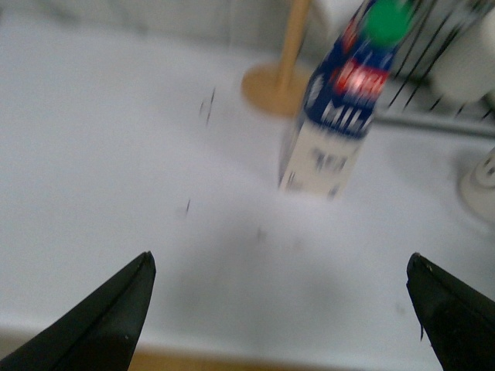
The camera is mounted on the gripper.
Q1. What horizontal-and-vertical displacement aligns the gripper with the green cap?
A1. That's 4 inches right and 3 inches up.

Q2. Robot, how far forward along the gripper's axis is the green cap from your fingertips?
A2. Approx. 7 inches.

